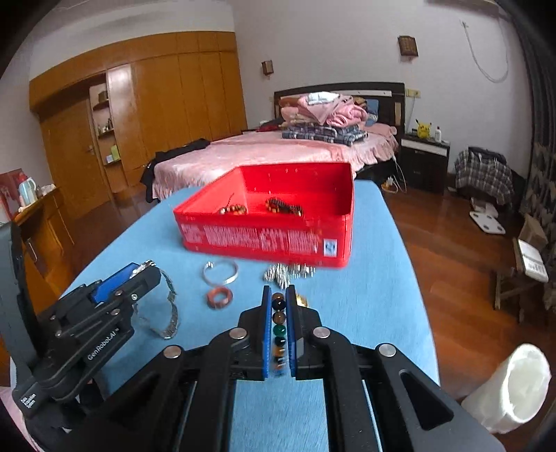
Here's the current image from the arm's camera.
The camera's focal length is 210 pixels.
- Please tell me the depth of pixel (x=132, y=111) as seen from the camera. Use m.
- 2.10 m
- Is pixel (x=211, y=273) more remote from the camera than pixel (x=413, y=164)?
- no
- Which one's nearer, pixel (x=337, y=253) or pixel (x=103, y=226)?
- pixel (x=337, y=253)
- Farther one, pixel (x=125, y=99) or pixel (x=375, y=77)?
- pixel (x=125, y=99)
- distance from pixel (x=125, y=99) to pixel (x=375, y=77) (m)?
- 3.23 m
